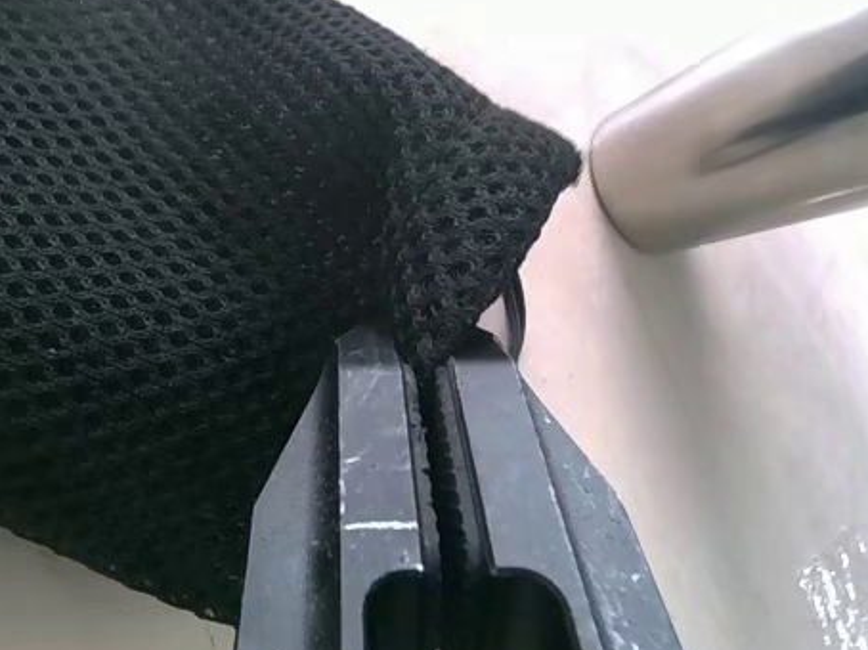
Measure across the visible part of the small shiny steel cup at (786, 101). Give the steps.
True size ≈ 5.1 cm
Endpoints: (747, 38), (851, 207)
Size in pixels = √((851 − 747)² + (207 − 38)²) = 198 px
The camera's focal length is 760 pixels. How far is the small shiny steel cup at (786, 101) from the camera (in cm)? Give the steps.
Distance = focal length × true size / size in pixels = 760 × 5.1 / 198 = 19.6 cm
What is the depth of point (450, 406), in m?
0.073
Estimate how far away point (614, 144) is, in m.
0.220
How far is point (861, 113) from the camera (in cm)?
17.1
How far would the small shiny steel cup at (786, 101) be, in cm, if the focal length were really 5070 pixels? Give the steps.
Distance = focal length × true size / size in pixels = 5070 × 5.1 / 198 = 130.6 cm
